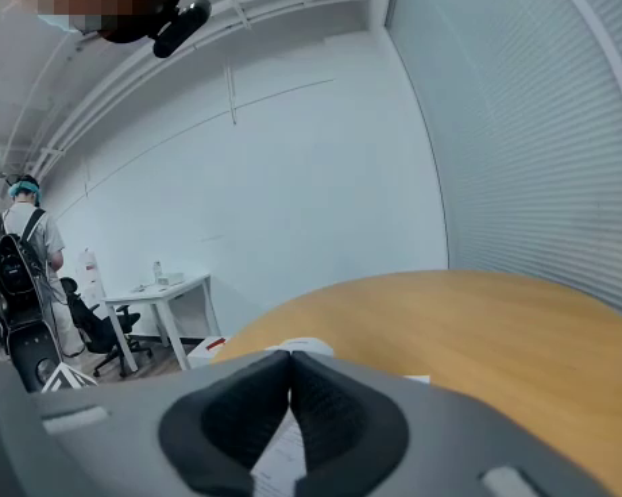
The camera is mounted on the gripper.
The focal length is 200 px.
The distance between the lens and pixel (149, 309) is 1.86 m.
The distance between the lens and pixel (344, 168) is 1.51 m.
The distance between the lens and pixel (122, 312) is 1.57 m.
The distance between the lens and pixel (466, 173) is 0.87 m.
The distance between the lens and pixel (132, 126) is 1.64 m.
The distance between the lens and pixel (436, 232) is 1.45 m.
